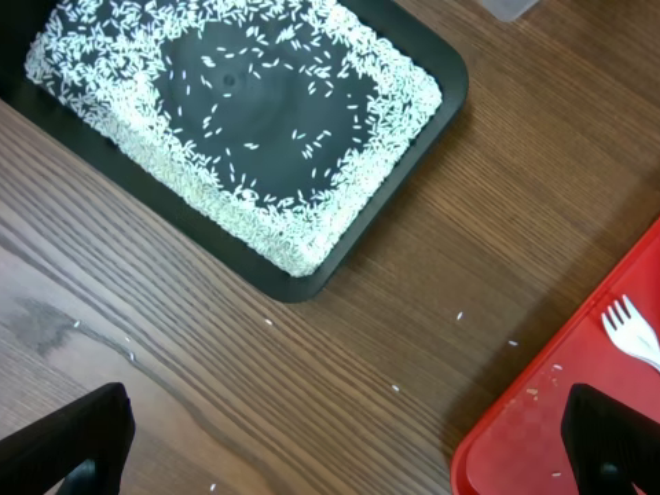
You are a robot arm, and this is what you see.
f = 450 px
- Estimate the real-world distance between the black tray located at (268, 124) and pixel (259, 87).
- 2.5 cm.
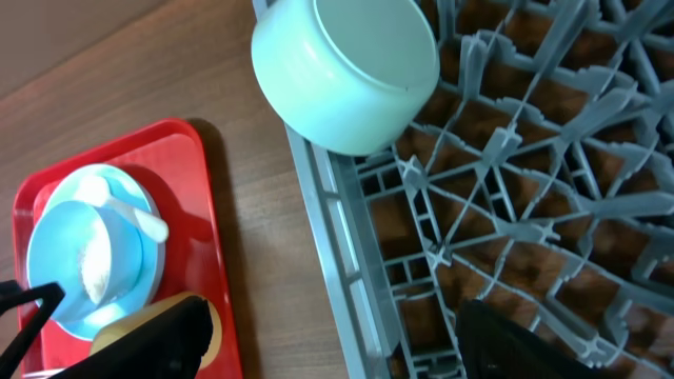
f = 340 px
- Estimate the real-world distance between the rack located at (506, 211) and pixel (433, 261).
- 6.2 cm.
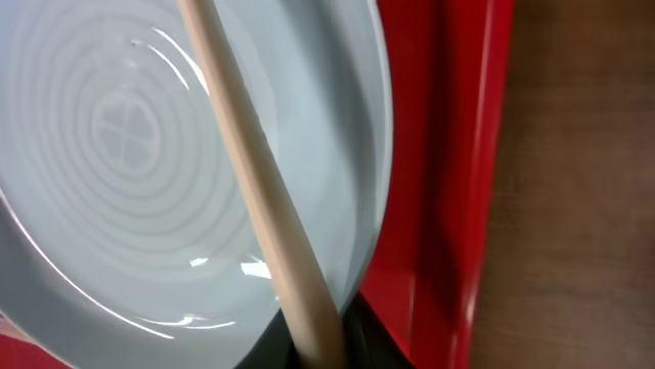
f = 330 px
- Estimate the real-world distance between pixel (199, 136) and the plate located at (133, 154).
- 2.9 cm.
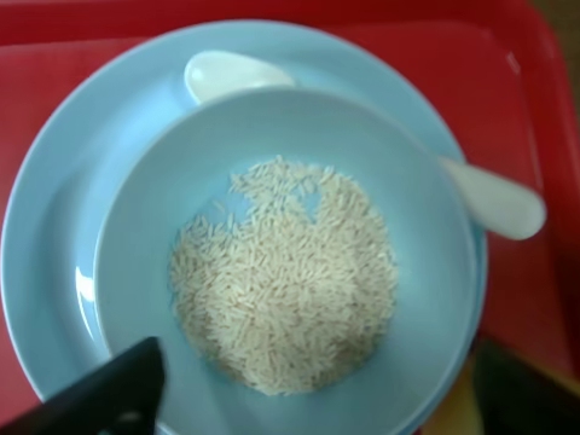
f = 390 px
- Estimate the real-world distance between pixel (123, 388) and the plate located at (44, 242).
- 10.4 cm.
